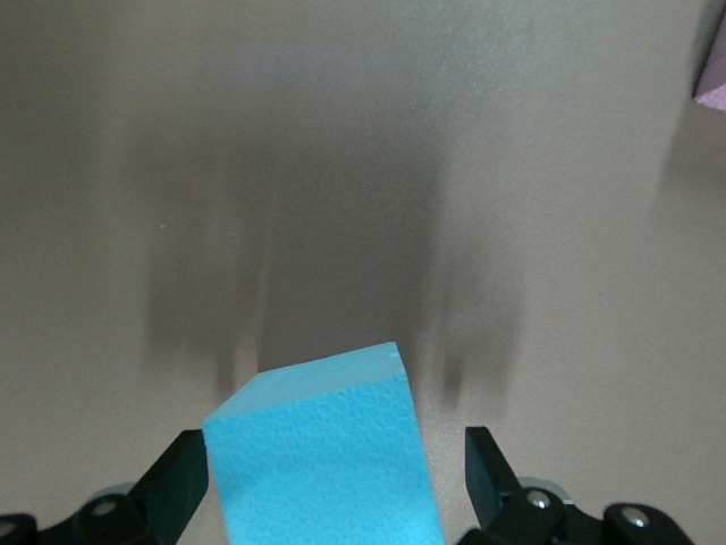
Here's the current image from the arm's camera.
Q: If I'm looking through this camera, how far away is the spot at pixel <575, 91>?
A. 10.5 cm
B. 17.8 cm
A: B
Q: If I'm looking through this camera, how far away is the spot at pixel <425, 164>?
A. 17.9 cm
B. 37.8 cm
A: A
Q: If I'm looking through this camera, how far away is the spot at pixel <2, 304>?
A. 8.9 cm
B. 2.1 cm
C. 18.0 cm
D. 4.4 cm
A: C
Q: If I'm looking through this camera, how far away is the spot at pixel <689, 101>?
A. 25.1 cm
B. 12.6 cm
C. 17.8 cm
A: C
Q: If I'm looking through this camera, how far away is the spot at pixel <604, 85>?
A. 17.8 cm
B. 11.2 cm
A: A
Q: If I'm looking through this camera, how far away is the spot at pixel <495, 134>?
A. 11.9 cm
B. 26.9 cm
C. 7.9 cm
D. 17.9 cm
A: D
